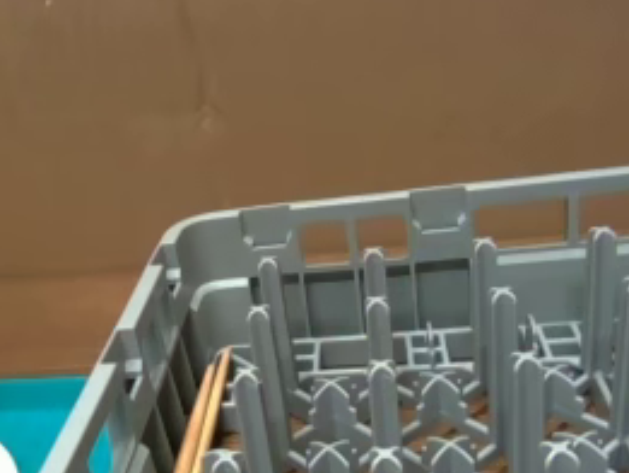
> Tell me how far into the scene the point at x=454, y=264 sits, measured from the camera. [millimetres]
Maybe 456 mm.
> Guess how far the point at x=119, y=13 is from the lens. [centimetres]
It's roughly 58.1 cm from the lens.
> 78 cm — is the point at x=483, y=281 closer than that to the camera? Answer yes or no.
Yes.
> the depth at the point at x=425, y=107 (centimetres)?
Looks like 59.2 cm.
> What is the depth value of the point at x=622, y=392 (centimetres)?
That's 36.8 cm.
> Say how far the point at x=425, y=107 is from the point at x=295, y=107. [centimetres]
About 9.4 cm, straight-line.
